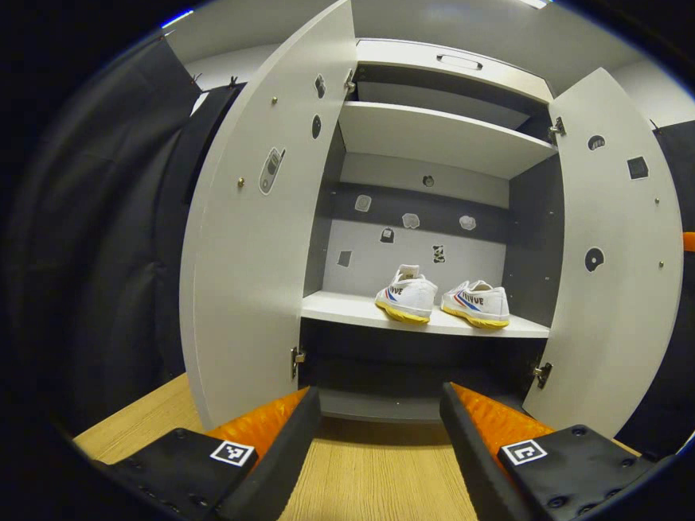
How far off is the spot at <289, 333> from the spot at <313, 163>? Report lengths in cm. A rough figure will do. They're about 27 centimetres apart.
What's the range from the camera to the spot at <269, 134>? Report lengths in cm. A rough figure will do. Depth: 19 centimetres.
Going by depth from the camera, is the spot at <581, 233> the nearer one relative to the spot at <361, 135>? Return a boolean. True
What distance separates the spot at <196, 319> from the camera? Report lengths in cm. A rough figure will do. Maybe 14 centimetres.
